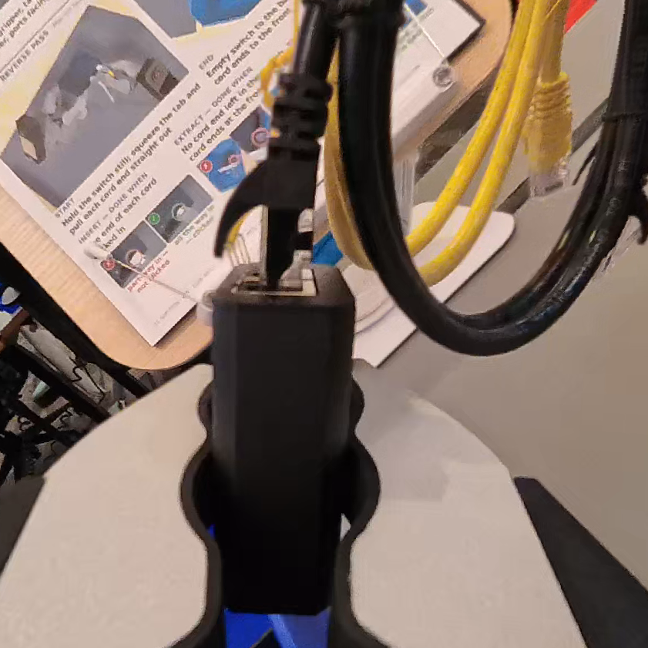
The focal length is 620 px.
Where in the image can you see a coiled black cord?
(391, 13)

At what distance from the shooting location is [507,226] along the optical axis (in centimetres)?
48.8

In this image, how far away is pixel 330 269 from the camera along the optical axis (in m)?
0.107

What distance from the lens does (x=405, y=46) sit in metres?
0.419

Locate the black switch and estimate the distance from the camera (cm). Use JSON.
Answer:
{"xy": [279, 397], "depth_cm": 8.9}

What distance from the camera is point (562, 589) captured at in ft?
0.241
